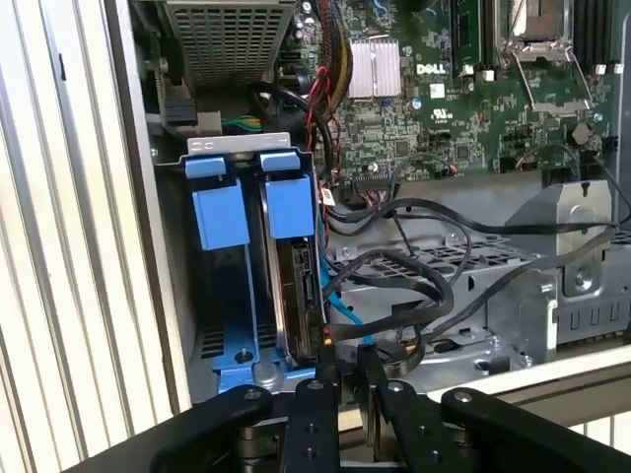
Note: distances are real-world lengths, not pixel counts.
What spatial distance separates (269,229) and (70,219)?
0.205m

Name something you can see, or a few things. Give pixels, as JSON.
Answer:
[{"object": "blue disk wire", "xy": [342, 310]}]

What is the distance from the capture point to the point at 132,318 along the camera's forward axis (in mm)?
314

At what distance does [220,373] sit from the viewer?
19.6 centimetres

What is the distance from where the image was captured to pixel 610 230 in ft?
0.847

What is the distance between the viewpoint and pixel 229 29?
17.6cm

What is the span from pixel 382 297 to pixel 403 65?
0.193 meters

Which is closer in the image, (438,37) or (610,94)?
(438,37)

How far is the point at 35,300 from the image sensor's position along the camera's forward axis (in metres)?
0.297

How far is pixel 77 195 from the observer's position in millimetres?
295

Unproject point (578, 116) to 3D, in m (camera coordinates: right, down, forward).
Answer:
(0.250, -0.119, 0.366)

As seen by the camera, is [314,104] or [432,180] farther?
[432,180]

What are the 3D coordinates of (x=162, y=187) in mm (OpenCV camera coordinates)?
(-64, -23, 164)

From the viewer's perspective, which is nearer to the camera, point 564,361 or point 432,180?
point 564,361

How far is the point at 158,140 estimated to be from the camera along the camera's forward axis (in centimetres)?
16.9

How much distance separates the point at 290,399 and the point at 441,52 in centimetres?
31.6

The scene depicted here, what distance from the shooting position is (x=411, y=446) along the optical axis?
7.7cm

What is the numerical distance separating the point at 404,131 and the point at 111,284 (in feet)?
0.880
